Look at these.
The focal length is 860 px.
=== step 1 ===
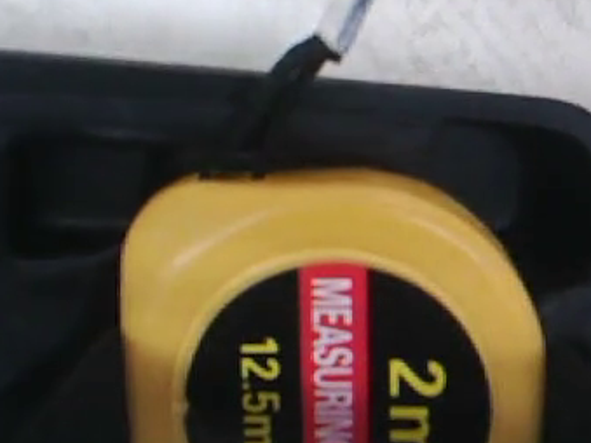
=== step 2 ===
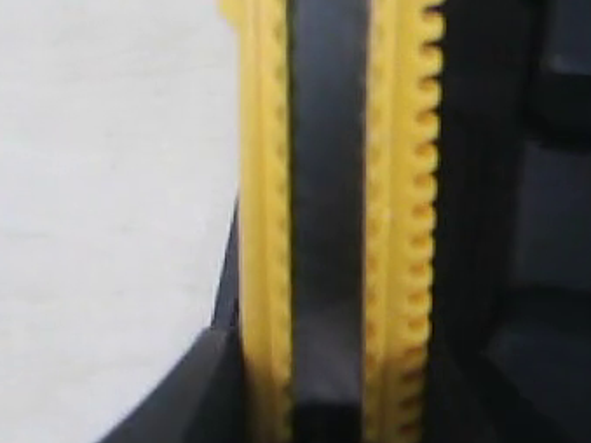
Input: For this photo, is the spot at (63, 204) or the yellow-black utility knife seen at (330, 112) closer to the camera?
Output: The yellow-black utility knife seen at (330, 112) sits closer.
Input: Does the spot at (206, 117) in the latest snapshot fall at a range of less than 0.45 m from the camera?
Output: Yes.
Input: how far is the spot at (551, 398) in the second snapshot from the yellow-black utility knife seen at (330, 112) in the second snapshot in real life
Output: My estimate is 0.084 m.
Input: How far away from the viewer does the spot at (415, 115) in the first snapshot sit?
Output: Looks like 0.126 m.
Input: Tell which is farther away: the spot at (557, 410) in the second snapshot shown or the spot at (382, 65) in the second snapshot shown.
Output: Farther: the spot at (557, 410) in the second snapshot shown
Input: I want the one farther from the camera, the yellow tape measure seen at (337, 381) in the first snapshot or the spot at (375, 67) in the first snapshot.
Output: Farther: the spot at (375, 67) in the first snapshot
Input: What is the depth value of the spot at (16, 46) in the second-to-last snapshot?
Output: Close to 0.143 m.
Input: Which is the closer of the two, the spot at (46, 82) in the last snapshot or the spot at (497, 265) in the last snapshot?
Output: It's the spot at (497, 265) in the last snapshot.
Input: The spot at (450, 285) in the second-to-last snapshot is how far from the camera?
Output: Roughly 0.112 m.
